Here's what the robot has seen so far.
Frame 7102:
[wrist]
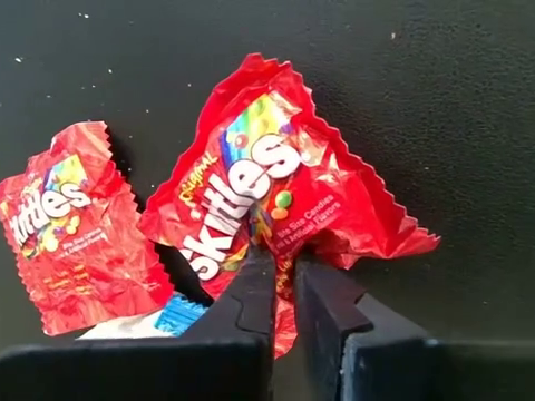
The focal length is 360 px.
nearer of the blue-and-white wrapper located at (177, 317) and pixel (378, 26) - Pixel (378, 26).
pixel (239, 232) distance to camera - 107 mm.
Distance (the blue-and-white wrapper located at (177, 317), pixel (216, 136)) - 72 mm.
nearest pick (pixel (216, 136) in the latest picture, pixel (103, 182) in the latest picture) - Pixel (216, 136) in the latest picture.
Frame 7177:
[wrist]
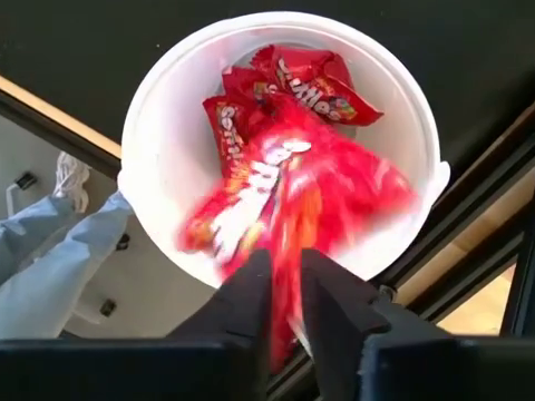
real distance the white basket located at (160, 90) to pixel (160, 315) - 1591 mm.
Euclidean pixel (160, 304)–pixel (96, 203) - 530 mm.
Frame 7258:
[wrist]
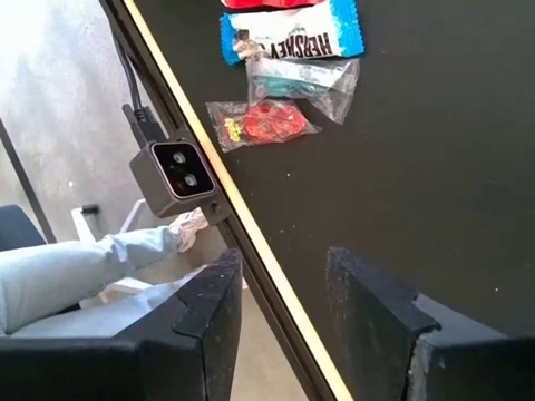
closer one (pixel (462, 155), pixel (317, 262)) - Pixel (462, 155).
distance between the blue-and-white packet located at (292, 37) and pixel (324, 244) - 134 mm.
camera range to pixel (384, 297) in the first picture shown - 121 mm.
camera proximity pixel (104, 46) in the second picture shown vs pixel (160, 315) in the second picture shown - Pixel (104, 46) in the second picture shown.
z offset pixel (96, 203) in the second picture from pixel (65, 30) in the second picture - 1066 mm.
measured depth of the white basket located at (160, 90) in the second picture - 164 mm.
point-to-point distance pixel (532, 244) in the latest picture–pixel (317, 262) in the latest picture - 122 mm.
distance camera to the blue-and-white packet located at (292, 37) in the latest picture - 219 mm.
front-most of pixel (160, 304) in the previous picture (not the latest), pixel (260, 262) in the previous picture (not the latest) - Pixel (260, 262) in the previous picture (not the latest).
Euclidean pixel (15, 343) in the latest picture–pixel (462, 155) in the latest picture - 219 mm.
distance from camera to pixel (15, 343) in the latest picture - 34 mm.
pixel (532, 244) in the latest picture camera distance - 195 mm.
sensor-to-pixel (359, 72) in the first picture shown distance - 105 mm.
